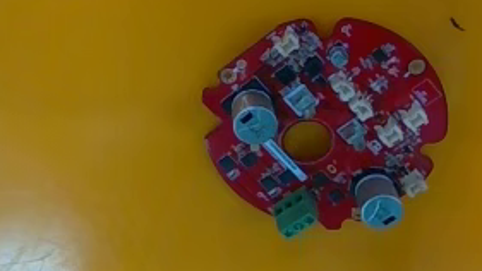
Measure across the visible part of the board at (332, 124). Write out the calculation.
Physical size ≈ 9.2 cm
Edge pixels: (207, 136), (446, 114)
Apparent size = sqrt((446 - 207)^2 + (136 - 114)^2) = 240 px
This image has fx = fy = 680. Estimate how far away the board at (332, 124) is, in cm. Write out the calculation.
Distance = focal length * physical size / apparent size = 680 * 9.2 / 240 = 26.1 cm
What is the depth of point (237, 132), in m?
0.248
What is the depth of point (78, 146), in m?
0.273
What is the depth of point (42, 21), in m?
0.254
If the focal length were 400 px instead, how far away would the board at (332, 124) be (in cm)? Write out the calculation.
Distance = focal length * physical size / apparent size = 400 * 9.2 / 240 = 15.3 cm
